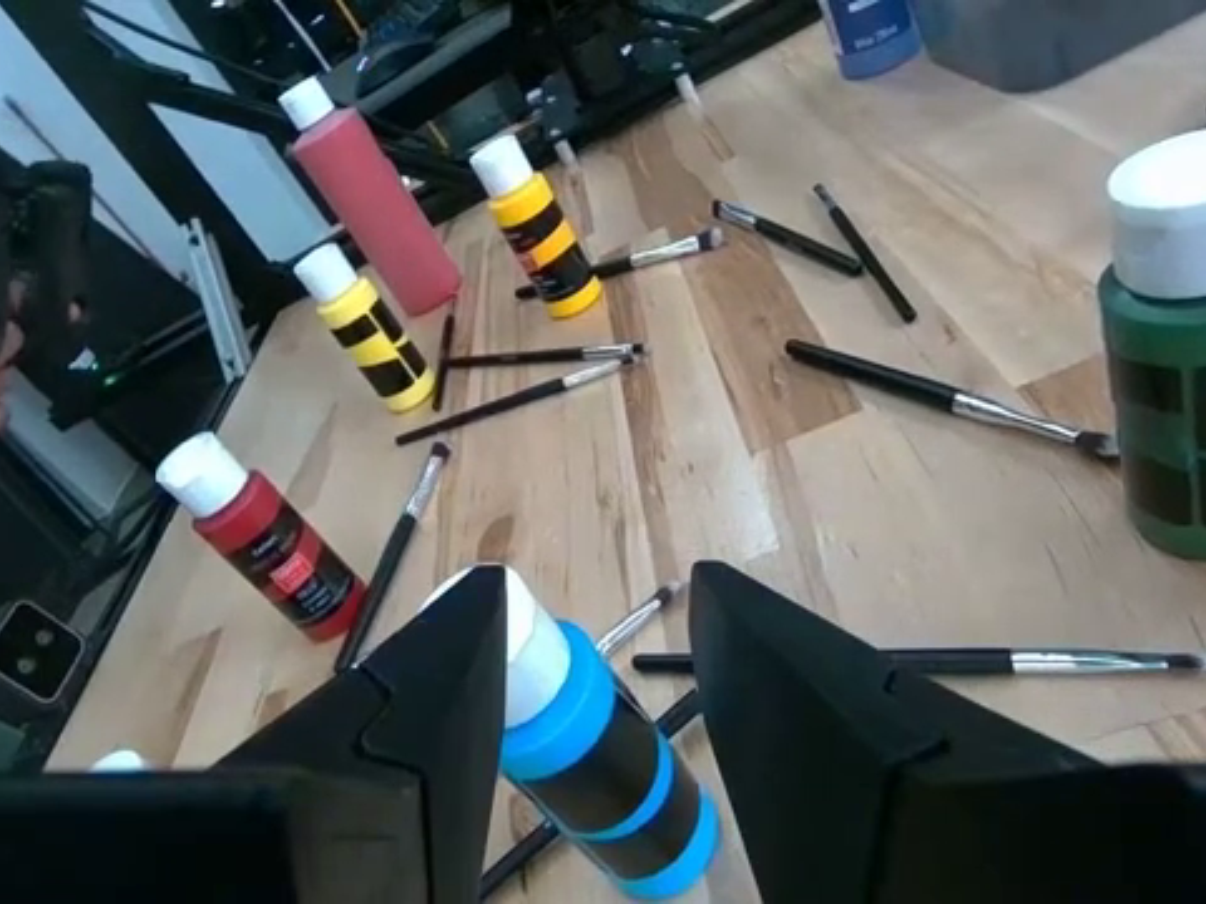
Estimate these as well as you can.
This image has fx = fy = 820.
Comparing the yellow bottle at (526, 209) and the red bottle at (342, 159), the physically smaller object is the yellow bottle.
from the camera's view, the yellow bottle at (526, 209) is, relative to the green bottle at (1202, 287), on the left.
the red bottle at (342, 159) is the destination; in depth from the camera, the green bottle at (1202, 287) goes farther
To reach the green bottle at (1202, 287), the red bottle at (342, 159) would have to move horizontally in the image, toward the right.
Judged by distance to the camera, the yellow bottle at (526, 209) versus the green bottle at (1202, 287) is farther.
